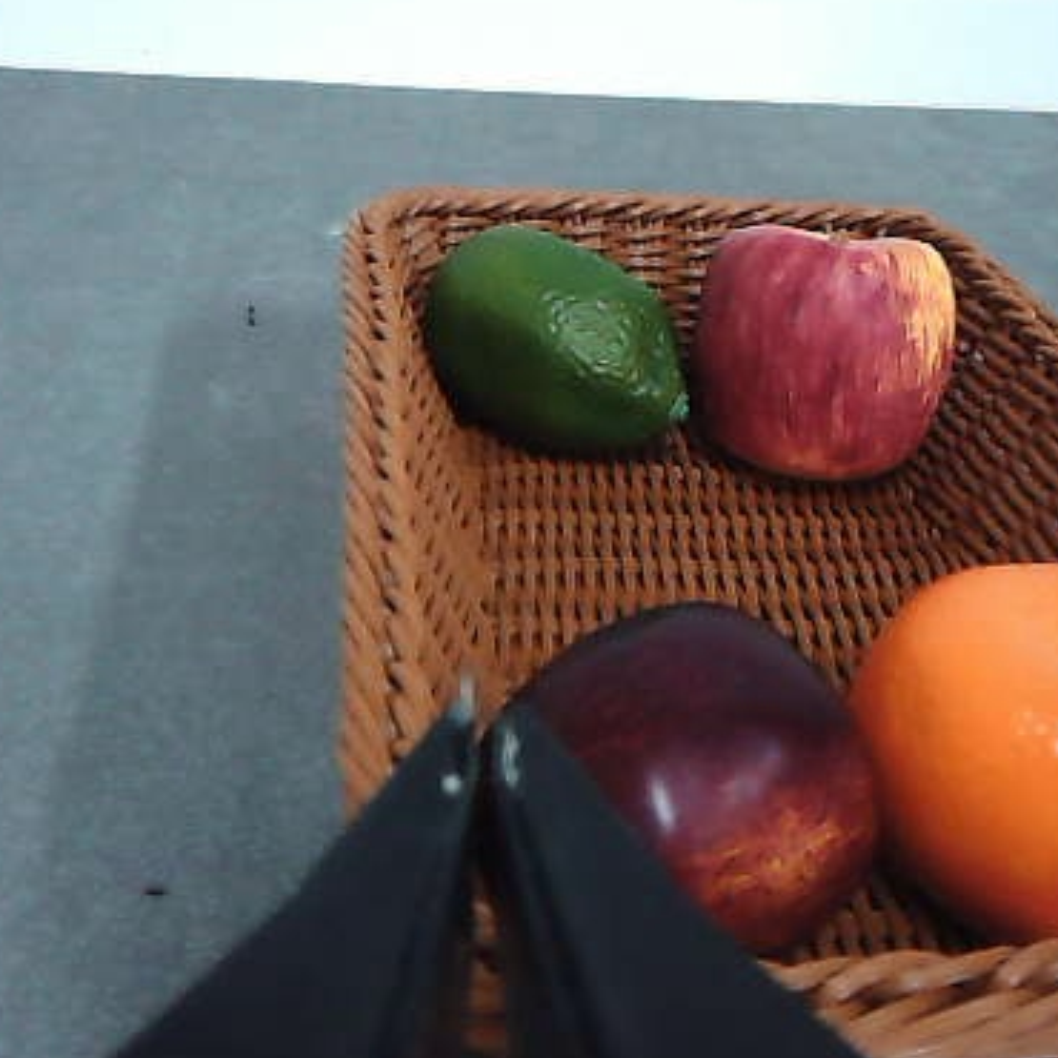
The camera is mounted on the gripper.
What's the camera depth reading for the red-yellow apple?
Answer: 13.3in.
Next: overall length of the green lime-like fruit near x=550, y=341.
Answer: Best guess, 3.3in.
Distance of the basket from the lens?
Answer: About 10.8in.
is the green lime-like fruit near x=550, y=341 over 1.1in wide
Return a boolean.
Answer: True
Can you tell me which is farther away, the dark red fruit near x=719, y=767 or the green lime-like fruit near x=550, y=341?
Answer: The more distant is the green lime-like fruit.
